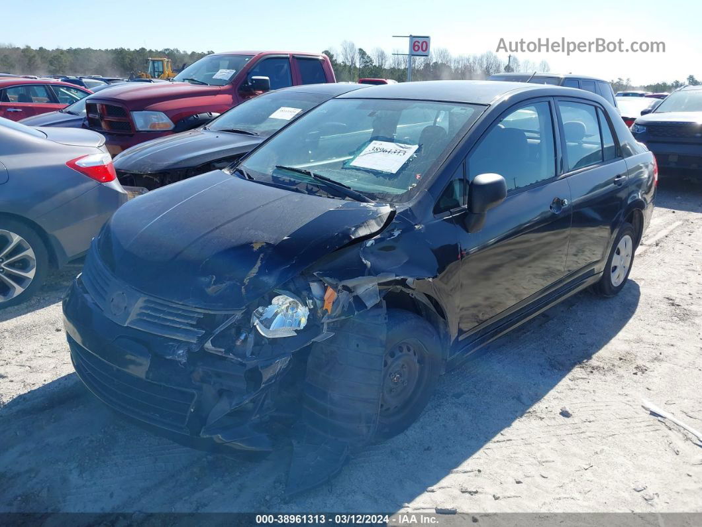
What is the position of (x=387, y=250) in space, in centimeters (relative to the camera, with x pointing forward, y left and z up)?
(278, -18, 6)

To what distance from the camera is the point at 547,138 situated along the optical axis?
12.8 feet

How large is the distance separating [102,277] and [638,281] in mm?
5082

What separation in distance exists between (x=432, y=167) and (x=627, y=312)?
2.84m

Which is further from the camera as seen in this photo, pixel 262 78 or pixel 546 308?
pixel 262 78

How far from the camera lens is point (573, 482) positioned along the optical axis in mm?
2824

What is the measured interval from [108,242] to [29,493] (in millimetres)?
1258

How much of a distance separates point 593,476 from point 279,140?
288 centimetres

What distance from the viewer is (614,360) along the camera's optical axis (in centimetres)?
409

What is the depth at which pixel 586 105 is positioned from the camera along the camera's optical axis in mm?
4449

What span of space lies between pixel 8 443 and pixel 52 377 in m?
0.64

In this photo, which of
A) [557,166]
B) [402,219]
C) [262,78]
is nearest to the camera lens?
[402,219]

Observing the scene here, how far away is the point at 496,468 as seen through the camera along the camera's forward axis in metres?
2.90

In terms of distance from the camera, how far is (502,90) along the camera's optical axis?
374 centimetres

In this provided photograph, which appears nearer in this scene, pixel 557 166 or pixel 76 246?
pixel 557 166

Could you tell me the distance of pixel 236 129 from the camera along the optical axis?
6527 millimetres

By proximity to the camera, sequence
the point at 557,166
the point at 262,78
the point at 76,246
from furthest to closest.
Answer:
the point at 262,78 → the point at 76,246 → the point at 557,166

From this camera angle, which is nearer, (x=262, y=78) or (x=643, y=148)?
(x=643, y=148)

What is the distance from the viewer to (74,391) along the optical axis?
3359 mm

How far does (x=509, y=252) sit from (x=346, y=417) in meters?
1.51

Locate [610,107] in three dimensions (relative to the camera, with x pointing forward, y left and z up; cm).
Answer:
(478, -220, 132)

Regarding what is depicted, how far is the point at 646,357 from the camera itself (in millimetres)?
4148

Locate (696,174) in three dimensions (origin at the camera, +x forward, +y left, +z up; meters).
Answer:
(9.85, -6.02, 1.55)
